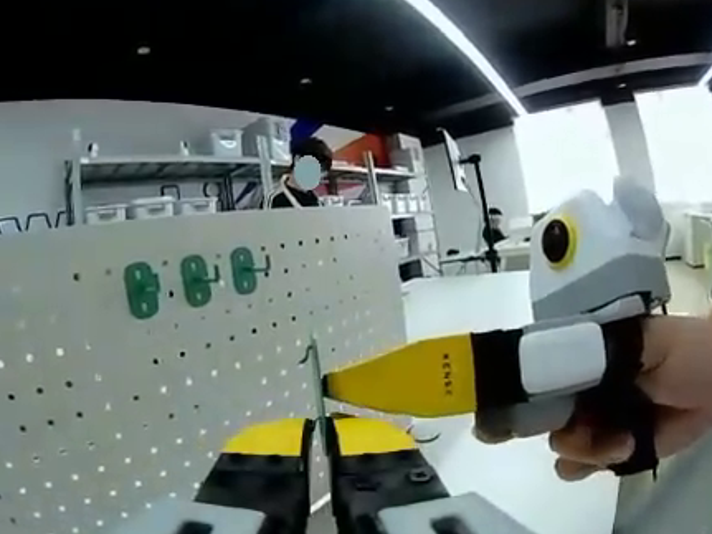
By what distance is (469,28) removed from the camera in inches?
110.47

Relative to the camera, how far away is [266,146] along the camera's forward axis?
8.935 ft

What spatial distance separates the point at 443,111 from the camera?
4.752 metres

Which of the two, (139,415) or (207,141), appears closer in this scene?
(139,415)

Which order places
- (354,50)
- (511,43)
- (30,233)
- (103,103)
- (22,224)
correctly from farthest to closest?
(511,43)
(354,50)
(103,103)
(22,224)
(30,233)

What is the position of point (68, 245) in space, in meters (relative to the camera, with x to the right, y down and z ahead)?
(-0.207, -0.014, 0.190)

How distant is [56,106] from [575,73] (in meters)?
5.849

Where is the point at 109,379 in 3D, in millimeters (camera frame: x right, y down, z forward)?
(-185, 90, 209)

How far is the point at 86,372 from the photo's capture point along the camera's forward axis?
7.67 inches

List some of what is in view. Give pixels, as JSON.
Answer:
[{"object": "person", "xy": [306, 172]}]

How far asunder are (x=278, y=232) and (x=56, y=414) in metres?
0.273

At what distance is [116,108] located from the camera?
7.189 feet

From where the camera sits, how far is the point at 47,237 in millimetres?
176

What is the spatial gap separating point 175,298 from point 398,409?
0.742 feet

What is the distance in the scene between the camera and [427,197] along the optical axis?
4976mm

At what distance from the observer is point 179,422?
0.827 feet

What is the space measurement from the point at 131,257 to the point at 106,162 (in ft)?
7.084

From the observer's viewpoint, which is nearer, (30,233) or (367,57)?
(30,233)
